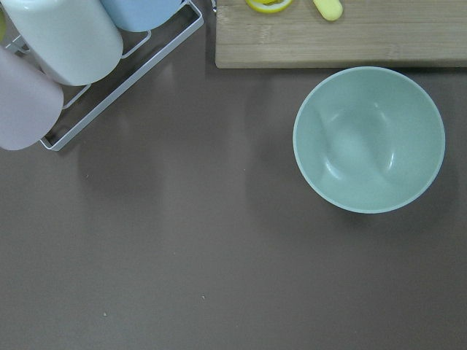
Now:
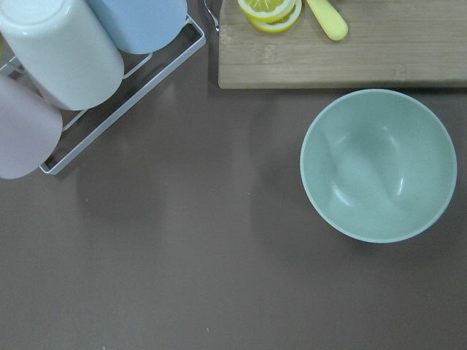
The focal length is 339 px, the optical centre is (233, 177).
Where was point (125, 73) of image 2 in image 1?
[126, 51]
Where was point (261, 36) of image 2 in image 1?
[257, 16]
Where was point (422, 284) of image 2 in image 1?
[411, 256]
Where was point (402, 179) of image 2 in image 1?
[392, 154]
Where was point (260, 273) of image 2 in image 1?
[254, 246]
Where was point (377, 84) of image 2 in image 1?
[370, 63]
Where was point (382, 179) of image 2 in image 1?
[374, 155]
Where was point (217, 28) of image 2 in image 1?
[214, 9]
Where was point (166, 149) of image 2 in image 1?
[165, 127]
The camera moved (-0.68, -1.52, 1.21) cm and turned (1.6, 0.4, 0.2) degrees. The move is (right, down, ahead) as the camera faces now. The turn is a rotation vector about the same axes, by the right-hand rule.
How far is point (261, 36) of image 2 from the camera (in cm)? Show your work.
Match in image 1: (257, 16)
Lens distortion: small
Corrected for the turn = (257, 16) rotated by (-1.6, -0.4, -0.2) degrees = (254, 27)
Shift in y = 27 - 36 = -9 px, too small to triangulate
Depth: about 36.0 cm
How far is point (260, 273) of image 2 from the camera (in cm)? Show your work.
Match in image 1: (254, 246)
Lens distortion: small
Corrected for the turn = (254, 246) rotated by (-1.6, -0.4, -0.2) degrees = (252, 256)
Shift in y = 256 - 273 = -17 px
Pixels from centre = 256 - 177 = 79 px
Depth = (focal length * move down - pixels from centre * move ahead) / shift = (339 * (-1.52) - 79 * 1.21) / (-17) = (-515.28 - 95.59) / (-17) = -610.87 / (-17) = 35.9 cm
